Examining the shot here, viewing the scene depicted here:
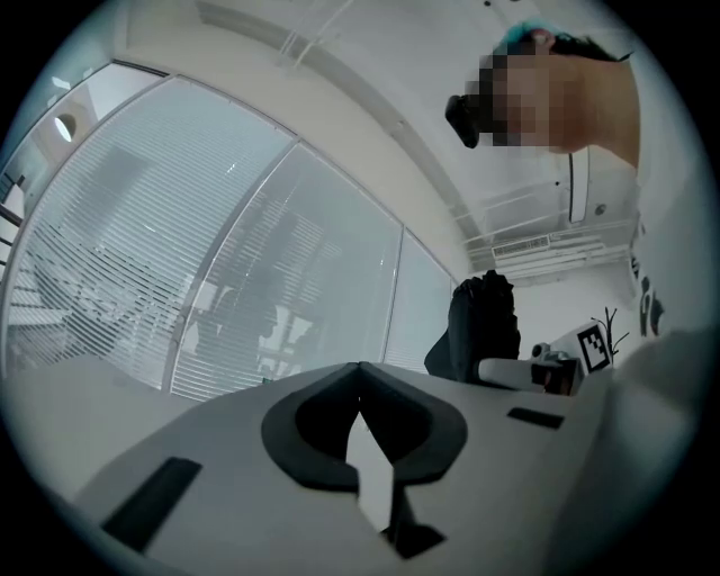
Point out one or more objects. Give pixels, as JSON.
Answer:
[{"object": "umbrella", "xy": [483, 327]}]

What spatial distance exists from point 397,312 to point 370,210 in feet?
2.512

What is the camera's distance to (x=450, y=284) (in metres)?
2.008

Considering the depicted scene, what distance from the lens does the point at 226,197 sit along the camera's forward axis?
0.577m

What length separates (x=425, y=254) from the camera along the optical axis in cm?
163.6

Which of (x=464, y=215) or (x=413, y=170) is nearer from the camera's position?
(x=413, y=170)

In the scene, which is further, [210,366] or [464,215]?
[464,215]

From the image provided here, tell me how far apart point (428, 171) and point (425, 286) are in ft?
5.298

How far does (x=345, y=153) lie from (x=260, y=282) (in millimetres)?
1114

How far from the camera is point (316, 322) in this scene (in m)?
0.804

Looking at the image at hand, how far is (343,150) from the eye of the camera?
1.068 metres

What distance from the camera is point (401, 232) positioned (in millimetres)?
1388

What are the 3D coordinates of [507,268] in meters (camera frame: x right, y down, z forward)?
(2.462, -0.305, 2.299)

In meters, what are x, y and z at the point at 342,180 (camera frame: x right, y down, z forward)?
(-0.119, -0.720, 1.038)

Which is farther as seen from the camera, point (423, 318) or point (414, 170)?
point (414, 170)

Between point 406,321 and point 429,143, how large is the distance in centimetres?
200.2

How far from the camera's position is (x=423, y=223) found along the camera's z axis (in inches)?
67.30

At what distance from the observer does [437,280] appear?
5.698ft
